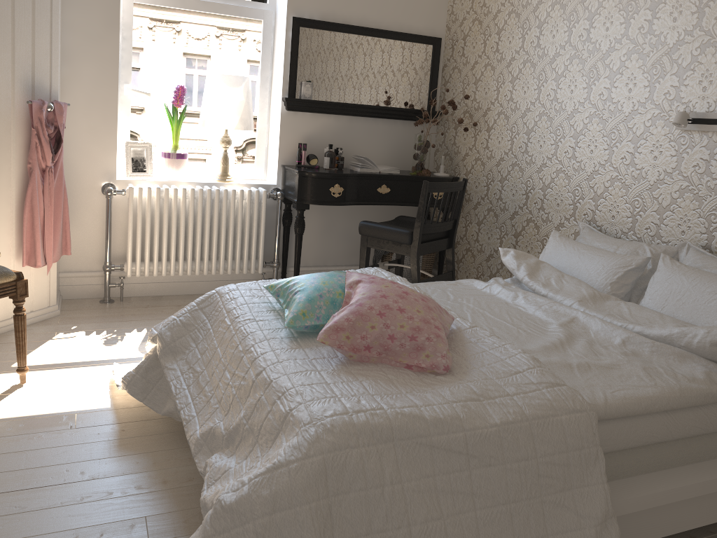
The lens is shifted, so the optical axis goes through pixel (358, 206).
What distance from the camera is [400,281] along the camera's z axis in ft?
7.53

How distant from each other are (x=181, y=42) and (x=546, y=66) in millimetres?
2172

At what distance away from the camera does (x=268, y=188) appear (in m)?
3.91

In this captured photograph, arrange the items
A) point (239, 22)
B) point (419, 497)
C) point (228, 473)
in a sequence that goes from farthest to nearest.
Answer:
point (239, 22) > point (228, 473) > point (419, 497)

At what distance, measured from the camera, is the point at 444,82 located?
4.22 metres

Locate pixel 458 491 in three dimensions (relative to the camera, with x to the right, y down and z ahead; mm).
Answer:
(214, 605, 1314)

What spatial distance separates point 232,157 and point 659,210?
256 centimetres

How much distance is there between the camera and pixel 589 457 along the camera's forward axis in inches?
55.6

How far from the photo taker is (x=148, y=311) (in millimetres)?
3432

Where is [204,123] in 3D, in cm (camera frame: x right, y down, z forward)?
(-93, -50, 370)

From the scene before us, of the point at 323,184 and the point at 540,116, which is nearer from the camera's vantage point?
the point at 540,116

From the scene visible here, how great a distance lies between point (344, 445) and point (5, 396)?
171 centimetres

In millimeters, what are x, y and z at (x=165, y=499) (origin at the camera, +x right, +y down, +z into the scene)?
(-562, 852, 1801)

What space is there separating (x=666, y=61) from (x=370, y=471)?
7.14 ft

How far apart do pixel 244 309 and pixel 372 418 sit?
81 cm

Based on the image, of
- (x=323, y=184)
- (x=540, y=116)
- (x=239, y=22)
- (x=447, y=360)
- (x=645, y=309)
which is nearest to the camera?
(x=447, y=360)

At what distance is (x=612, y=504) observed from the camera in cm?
147

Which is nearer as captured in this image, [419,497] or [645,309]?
[419,497]

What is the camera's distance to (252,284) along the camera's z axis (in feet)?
7.48

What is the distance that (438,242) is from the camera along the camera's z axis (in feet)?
11.2

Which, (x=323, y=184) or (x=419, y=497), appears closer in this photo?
(x=419, y=497)

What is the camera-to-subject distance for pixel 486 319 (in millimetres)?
2163

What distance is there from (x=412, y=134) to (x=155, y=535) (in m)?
3.08
